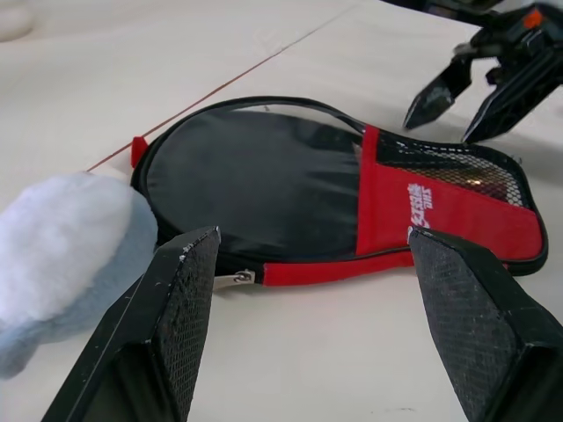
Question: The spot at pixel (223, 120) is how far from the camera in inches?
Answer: 10.8 inches.

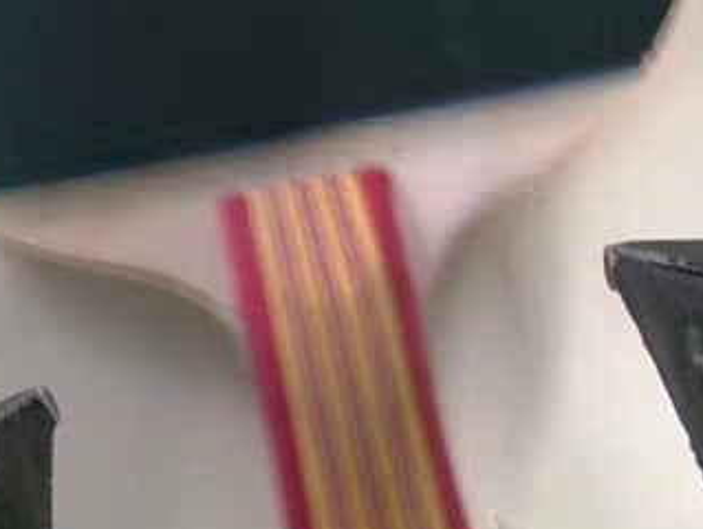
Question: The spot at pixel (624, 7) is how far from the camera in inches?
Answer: 6.0 inches.

